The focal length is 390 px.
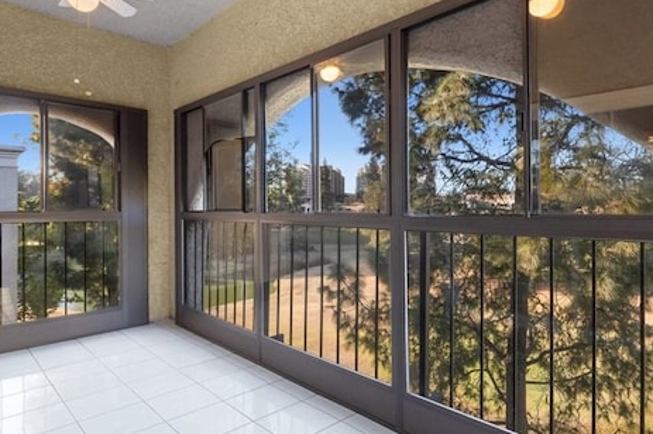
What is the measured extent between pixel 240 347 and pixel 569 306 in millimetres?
2663

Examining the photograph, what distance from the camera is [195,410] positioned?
8.51ft

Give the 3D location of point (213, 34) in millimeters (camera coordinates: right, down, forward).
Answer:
(-1123, -1837, 3910)

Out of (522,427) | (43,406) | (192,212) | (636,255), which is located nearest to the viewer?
(636,255)

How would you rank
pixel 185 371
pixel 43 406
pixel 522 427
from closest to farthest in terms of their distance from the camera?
pixel 522 427
pixel 43 406
pixel 185 371

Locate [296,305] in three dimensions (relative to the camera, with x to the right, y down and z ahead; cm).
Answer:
(-24, 73, 328)

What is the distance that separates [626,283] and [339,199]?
1.68m

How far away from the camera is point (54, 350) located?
12.5 feet

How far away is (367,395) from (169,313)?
3150mm

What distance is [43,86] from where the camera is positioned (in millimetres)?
3896

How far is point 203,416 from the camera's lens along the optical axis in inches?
99.2

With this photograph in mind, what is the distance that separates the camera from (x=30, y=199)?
387 cm

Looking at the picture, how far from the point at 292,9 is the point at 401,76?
4.20 ft

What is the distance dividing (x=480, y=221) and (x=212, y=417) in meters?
2.00

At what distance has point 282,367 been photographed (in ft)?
10.1

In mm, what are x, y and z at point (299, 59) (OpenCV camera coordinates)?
(-191, -1156, 2830)

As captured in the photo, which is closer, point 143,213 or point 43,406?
point 43,406

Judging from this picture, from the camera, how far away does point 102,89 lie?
422cm

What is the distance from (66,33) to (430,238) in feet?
13.7

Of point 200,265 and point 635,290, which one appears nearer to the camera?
point 635,290

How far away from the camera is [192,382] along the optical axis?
9.88 ft

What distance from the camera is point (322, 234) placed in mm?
3010
